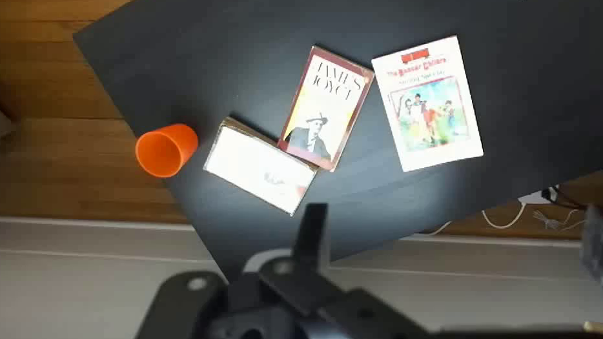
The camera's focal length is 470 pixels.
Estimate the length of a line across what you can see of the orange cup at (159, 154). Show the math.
True size ≈ 9.7 cm
Endpoints: (138, 161), (197, 142)
Size in the image = √((197 - 138)² + (161 - 142)²) = 62 px
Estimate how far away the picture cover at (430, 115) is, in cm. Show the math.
True size ≈ 19.0 cm
Endpoints: (414, 48), (442, 162)
Size in the image = √((442 - 414)² + (162 - 48)²) = 117 px
Depth = focal length × true size / size in the image = 470 × 19.0 / 117 = 76.3 cm
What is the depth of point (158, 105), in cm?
81.3
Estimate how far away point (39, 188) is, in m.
1.45
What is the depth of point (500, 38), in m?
0.71
